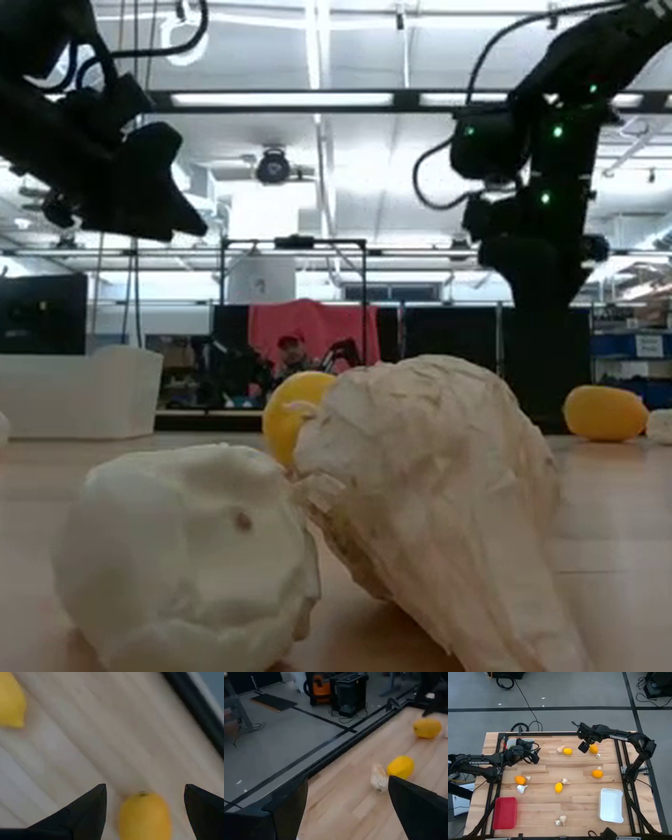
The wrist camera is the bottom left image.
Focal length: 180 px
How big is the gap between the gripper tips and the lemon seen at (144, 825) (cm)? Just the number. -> 7.6
